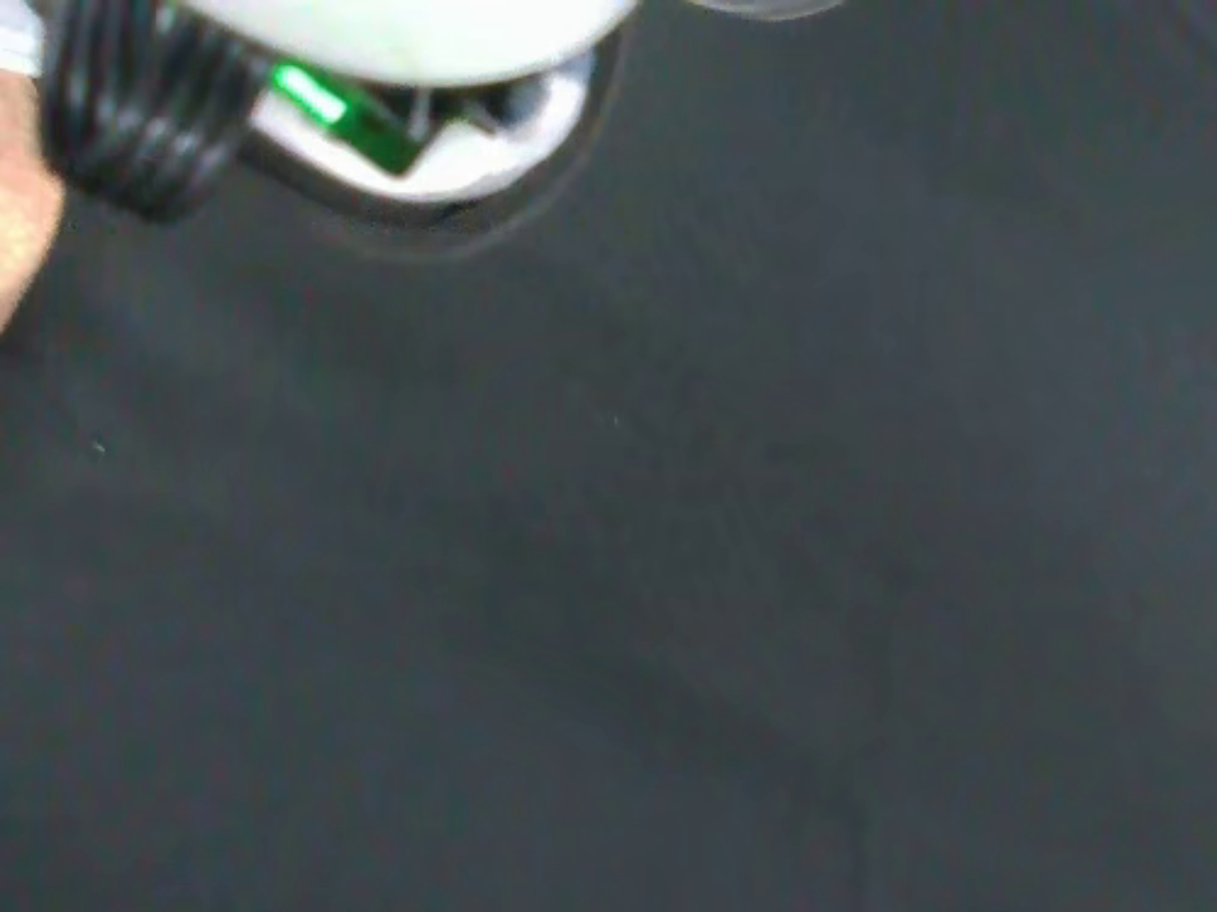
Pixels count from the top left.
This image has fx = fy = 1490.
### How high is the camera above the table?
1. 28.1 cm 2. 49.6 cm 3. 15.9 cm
1.

